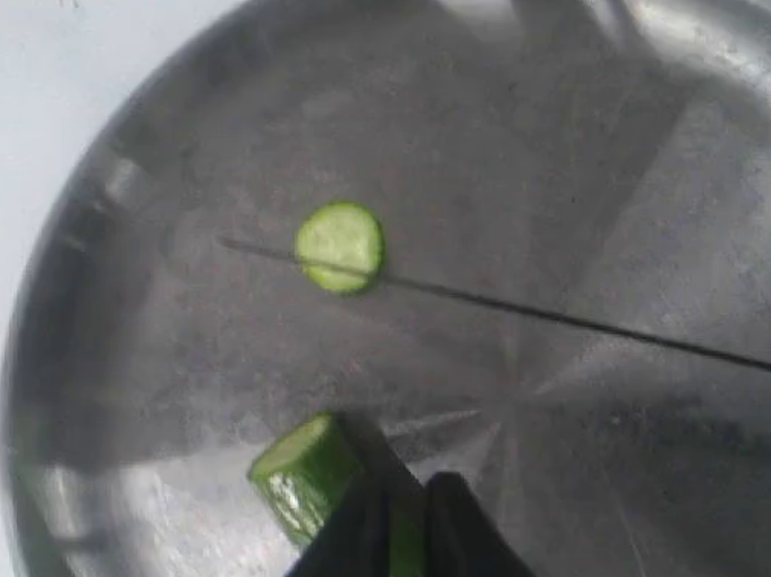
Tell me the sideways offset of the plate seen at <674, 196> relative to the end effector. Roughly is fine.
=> Maybe 0.07 metres to the right.
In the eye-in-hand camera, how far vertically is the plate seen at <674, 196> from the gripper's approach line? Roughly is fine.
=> That's 0.03 metres up, gripper frame.
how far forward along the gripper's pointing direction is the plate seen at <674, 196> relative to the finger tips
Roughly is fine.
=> Approx. 0.11 metres.
